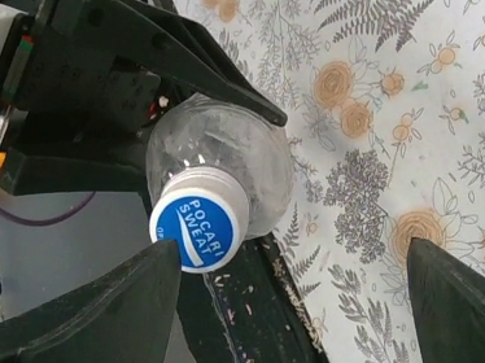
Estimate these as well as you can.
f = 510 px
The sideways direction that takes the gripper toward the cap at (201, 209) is left.
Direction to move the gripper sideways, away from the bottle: right.
